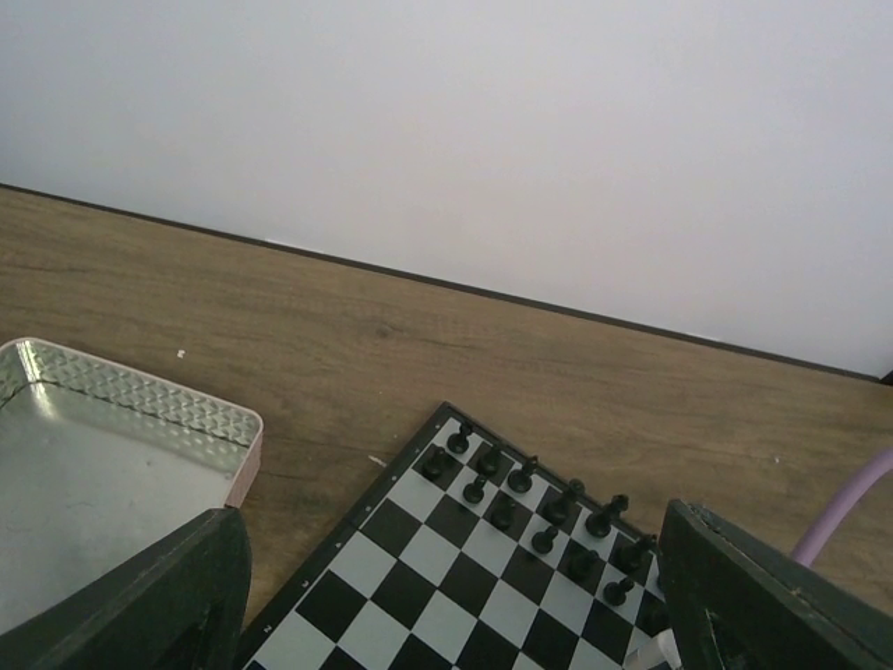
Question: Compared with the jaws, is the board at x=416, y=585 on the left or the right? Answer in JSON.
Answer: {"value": "left"}

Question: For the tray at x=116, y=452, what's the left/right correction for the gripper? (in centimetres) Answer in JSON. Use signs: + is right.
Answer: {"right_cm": -22.6}

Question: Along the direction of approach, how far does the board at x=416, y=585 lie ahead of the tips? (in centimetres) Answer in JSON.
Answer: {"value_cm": 17.8}

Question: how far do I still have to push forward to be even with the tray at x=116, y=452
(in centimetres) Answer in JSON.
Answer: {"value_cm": 22.6}

